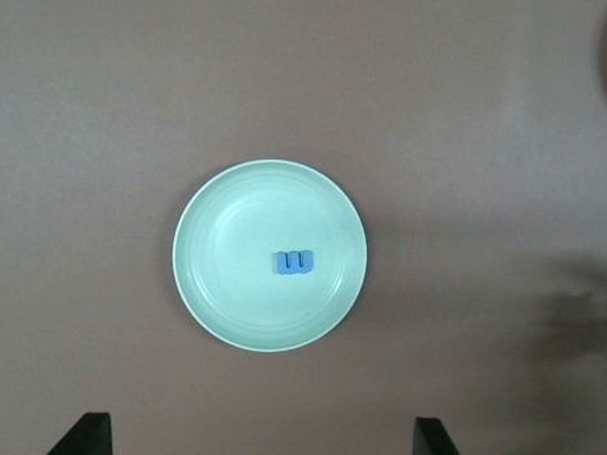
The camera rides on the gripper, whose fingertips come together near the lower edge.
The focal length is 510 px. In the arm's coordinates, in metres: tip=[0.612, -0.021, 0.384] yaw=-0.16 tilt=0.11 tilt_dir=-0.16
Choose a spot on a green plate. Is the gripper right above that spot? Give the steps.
Green plate: pixel (257, 297)
Spot straight below the gripper: (245, 277)
Offset right in the picture ≈ 0.013 m
Offset up in the picture ≈ -0.022 m
Picture right, in the arm's axes = (cos(yaw), sin(yaw)) = (cos(-0.16), sin(-0.16)) = (0.987, -0.159)
Picture up, in the arm's axes = (-sin(yaw), cos(yaw)) = (0.159, 0.987)
Move = offset right × picture right + offset up × picture up = 0.013 × (0.987, -0.159) + (-0.022) × (0.159, 0.987) = (0.009, -0.024) m
Target = tip + move = (0.612, -0.021) + (0.009, -0.024) = (0.621, -0.045) m
Length of the move = √(0.009² + (-0.024)²) = 0.026 m
Lined up (within 0.02 m)? 0.026 ≥ 0.02, so no
